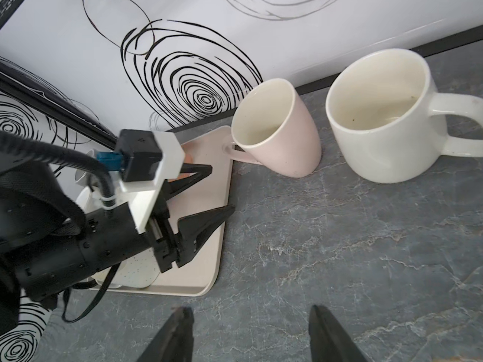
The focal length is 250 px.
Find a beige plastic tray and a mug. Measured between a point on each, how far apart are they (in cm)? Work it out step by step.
Beige plastic tray: at (190, 280), depth: about 36.8 cm
Mug: at (274, 142), depth: about 24.7 cm
Gap in the image plane: about 20.8 cm
Depth gap = 36.8 - 24.7 = 12.1 cm
Straight-line distance = sqrt(gap in the image plane^2 + depth gap^2) = sqrt(20.8^2 + 12.1^2) = 24.1 cm
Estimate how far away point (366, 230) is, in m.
0.252
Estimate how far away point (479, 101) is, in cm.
17.4
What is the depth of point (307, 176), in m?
0.320
